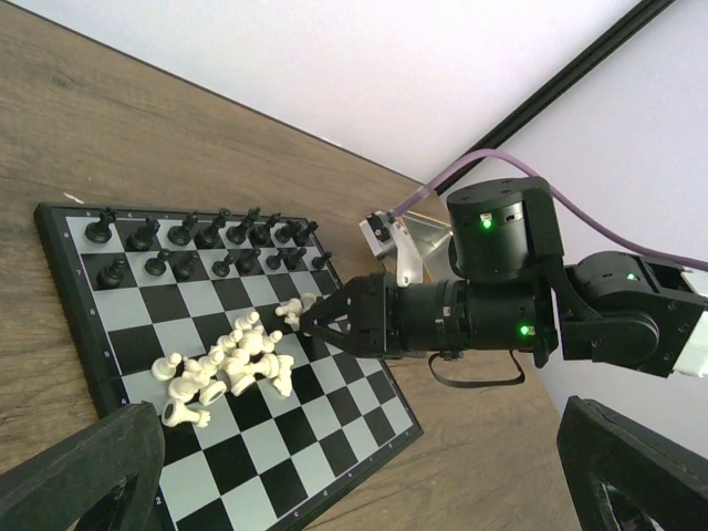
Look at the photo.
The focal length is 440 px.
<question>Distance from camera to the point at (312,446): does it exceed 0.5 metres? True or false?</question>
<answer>false</answer>
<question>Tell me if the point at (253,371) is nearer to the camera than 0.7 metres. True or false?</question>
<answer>true</answer>
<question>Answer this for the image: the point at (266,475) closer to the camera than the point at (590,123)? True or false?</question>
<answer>true</answer>
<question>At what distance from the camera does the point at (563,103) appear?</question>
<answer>0.870 metres</answer>
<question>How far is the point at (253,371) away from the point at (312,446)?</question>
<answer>0.078 metres</answer>
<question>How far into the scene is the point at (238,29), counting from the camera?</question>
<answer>0.554 metres</answer>
